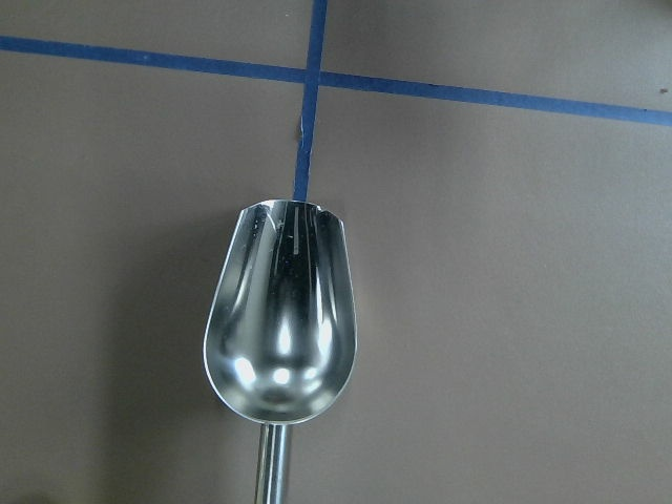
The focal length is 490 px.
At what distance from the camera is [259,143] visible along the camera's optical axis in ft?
1.14

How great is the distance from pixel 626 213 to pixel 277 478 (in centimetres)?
31.1

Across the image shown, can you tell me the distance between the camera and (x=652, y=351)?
0.36 meters

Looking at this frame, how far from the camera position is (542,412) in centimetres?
36.0

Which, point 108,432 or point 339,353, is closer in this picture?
point 339,353

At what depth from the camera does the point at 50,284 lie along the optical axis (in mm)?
343

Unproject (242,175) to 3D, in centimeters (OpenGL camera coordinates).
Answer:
(-6.8, 5.3, -34.7)

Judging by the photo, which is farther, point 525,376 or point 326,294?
point 525,376

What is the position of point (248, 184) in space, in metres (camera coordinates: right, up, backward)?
(-0.064, 0.047, -0.347)

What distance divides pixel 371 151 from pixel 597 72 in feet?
0.58

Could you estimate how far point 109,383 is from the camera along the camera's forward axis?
34.6cm

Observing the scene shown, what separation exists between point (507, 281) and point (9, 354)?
0.36 meters

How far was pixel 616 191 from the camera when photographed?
1.176 feet

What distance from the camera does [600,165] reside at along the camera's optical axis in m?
0.36

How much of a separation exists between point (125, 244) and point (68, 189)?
0.180 feet

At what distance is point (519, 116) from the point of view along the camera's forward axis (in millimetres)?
354

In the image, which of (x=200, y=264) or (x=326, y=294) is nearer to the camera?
(x=326, y=294)

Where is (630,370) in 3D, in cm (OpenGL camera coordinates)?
(21.9, -9.0, -36.2)

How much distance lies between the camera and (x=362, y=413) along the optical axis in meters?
0.35

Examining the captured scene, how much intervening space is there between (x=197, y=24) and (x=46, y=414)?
29.7 cm

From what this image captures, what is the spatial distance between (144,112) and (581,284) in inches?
13.38
